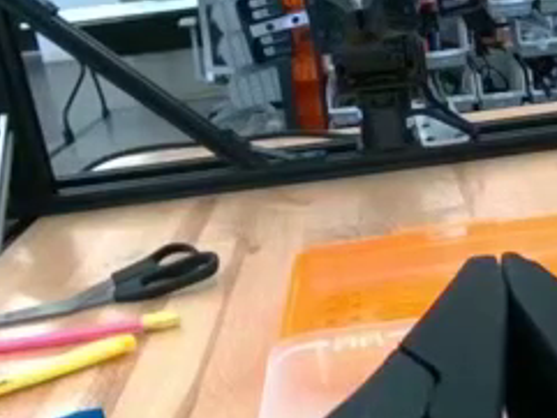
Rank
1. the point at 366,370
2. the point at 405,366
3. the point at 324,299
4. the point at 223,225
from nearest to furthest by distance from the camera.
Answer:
the point at 405,366
the point at 366,370
the point at 324,299
the point at 223,225

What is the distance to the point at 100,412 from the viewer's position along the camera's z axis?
0.437 meters

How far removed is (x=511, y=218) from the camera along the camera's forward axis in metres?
0.582

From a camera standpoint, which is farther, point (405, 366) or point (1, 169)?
point (1, 169)

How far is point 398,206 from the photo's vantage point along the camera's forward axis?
647 millimetres

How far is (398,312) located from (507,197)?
0.687ft

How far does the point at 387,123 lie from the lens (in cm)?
73.8

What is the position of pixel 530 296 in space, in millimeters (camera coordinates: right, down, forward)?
(30, 10, 85)

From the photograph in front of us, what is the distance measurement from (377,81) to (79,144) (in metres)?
3.229

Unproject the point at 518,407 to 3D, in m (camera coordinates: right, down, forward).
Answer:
(0.028, 0.023, 0.086)

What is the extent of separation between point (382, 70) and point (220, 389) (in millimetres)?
384

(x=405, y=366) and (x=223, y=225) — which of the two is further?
(x=223, y=225)

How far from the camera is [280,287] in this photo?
55.1 centimetres

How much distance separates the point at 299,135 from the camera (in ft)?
2.846

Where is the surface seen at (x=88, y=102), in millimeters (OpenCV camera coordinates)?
(-952, -557, 4084)

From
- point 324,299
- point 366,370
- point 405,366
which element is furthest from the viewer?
point 324,299

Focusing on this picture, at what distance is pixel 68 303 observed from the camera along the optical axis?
0.588 m

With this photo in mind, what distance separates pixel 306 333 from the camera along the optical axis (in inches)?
18.07

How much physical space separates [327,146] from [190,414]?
1.379 feet

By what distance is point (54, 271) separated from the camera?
0.655m

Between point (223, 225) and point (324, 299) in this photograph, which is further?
point (223, 225)

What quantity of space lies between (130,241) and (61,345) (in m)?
0.168

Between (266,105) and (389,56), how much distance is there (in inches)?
81.57
